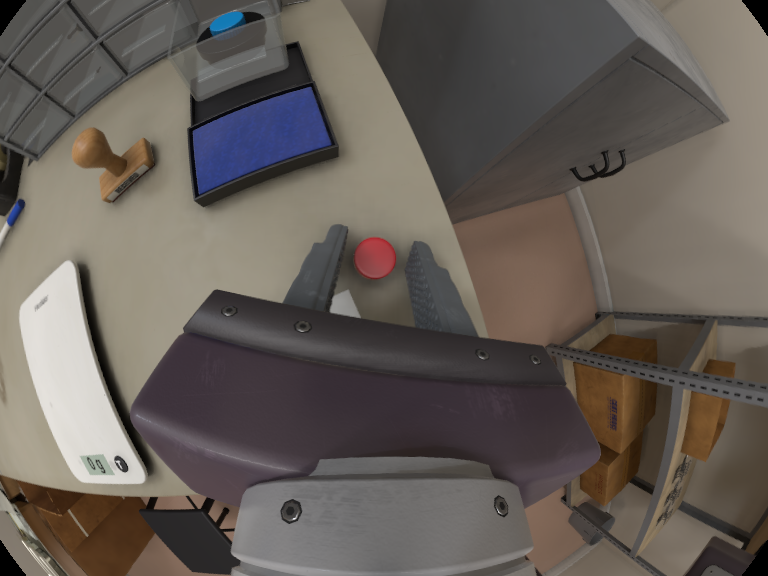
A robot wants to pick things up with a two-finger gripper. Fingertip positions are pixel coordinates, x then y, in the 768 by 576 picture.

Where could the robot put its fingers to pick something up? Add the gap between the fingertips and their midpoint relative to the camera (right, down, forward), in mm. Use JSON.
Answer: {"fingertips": [[346, 235], [401, 283]], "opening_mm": 50, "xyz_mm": [-7, -19, 189]}

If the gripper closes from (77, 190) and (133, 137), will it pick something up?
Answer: Yes

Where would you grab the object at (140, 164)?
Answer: [[83, 190], [122, 122]]

